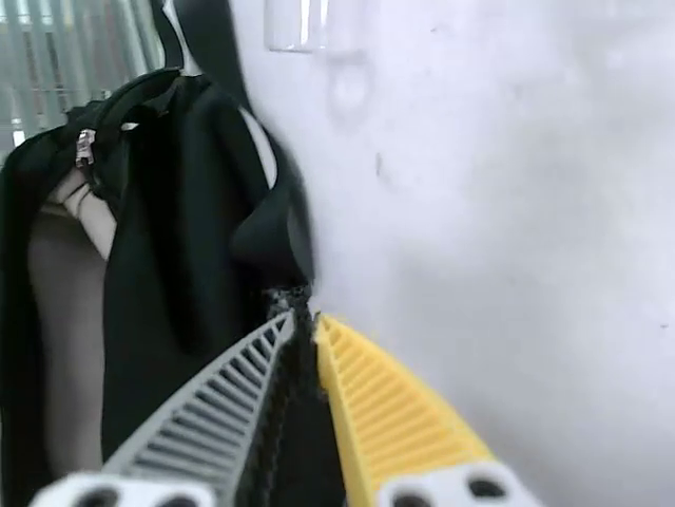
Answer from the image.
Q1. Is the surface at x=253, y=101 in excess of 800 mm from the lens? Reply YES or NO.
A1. NO

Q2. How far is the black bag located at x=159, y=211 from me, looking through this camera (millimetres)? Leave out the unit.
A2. 319

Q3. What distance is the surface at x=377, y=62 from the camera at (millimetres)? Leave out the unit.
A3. 217

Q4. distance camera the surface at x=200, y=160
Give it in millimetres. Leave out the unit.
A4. 335

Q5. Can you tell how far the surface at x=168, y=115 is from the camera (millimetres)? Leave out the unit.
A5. 359

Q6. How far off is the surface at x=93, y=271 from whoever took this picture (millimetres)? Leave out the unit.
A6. 344

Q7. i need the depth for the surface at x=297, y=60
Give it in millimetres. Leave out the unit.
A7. 281

